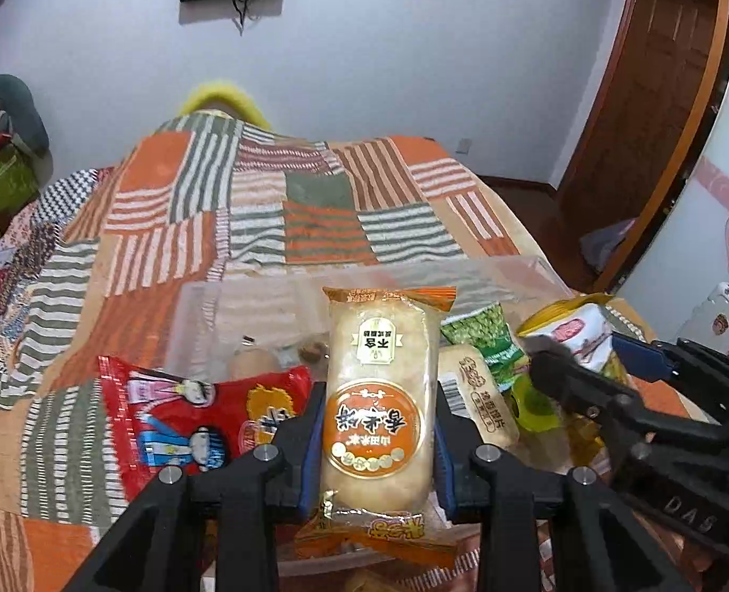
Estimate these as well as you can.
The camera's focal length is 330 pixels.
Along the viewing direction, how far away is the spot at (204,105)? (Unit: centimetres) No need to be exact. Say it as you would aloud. one hundred eight centimetres
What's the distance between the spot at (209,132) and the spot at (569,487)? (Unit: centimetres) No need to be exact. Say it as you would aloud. seventy-three centimetres
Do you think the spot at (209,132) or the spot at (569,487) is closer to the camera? the spot at (569,487)
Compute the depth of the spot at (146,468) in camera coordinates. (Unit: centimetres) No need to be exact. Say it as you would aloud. eight centimetres
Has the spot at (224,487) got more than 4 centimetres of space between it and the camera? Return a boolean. true
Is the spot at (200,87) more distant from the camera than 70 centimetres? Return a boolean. true
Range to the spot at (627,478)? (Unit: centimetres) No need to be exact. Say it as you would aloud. six centimetres
